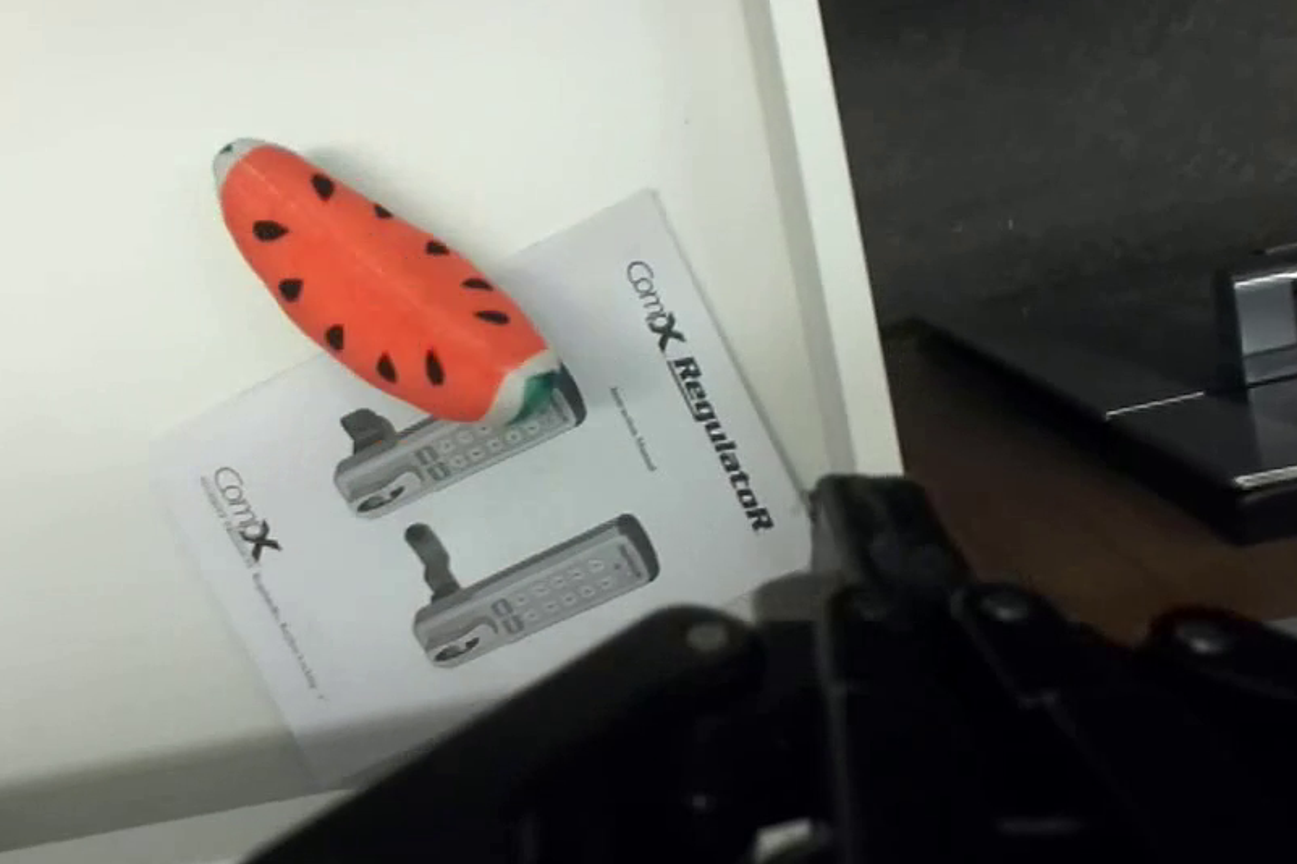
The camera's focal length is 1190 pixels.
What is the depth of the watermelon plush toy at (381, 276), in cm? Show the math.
Real size: about 5.0 cm
Endpoints: (328, 349), (418, 228)
Apparent size = sqrt((418 - 328)^2 + (349 - 228)^2) = 151 px
Depth = focal length * real size / apparent size = 1190 * 5.0 / 151 = 39.4 cm
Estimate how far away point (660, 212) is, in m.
0.42
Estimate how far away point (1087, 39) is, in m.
1.09
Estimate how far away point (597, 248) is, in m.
0.42
